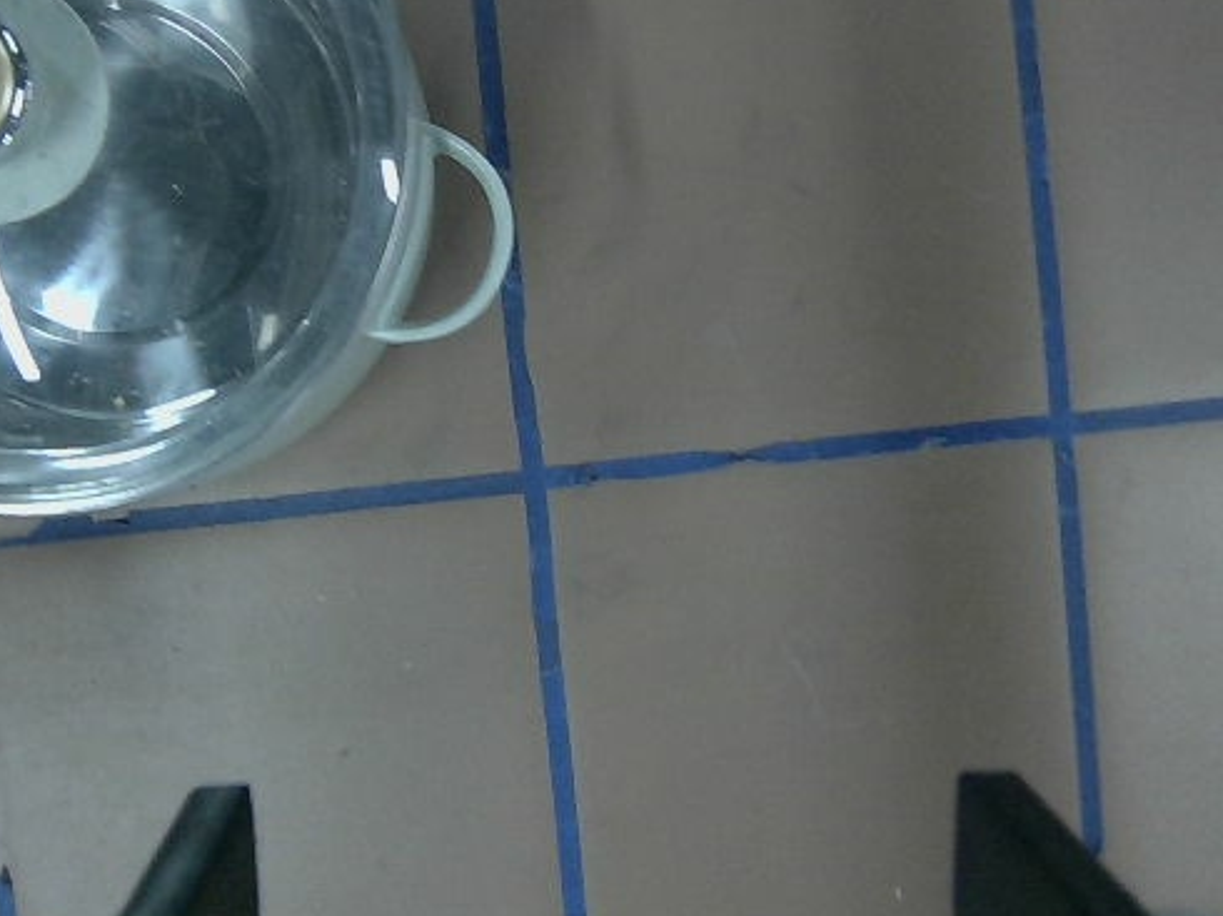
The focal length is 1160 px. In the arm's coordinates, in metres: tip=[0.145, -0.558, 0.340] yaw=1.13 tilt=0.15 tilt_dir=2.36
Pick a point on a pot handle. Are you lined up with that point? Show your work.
Pot handle: pixel (448, 146)
Where the gripper would land: (505, 542)
Offset right in the picture: about -0.020 m
Offset up in the picture: about 0.142 m
Picture right, in the arm's axes = (cos(yaw), sin(yaw)) = (cos(1.13), sin(1.13)) = (0.427, 0.904)
Picture up, in the arm's axes = (-sin(yaw), cos(yaw)) = (-0.904, 0.427)
Move = offset right * picture right + offset up * picture up = -0.020 * (0.427, 0.904) + 0.142 * (-0.904, 0.427) = (-0.137, 0.043) m
New position = tip + move = (0.145, -0.558) + (-0.137, 0.043) = (0.008, -0.515) m
Length of the move = sqrt((-0.137)^2 + 0.043^2) = 0.144 m
Lined up (within 0.02 m)? 0.144 >= 0.02, so no
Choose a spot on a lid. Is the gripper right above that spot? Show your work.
Lid: pixel (66, 103)
Where the gripper would land: (505, 542)
Offset right in the picture: about -0.122 m
Offset up in the picture: about 0.141 m
Picture right, in the arm's axes = (cos(yaw), sin(yaw)) = (cos(1.13), sin(1.13)) = (0.427, 0.904)
Picture up, in the arm's axes = (-sin(yaw), cos(yaw)) = (-0.904, 0.427)
Move = offset right * picture right + offset up * picture up = -0.122 * (0.427, 0.904) + 0.141 * (-0.904, 0.427) = (-0.180, -0.050) m
New position = tip + move = (0.145, -0.558) + (-0.180, -0.050) = (-0.035, -0.608) m
Length of the move = sqrt((-0.180)^2 + (-0.050)^2) = 0.187 m
Lined up (within 0.02 m)? 0.187 >= 0.02, so no
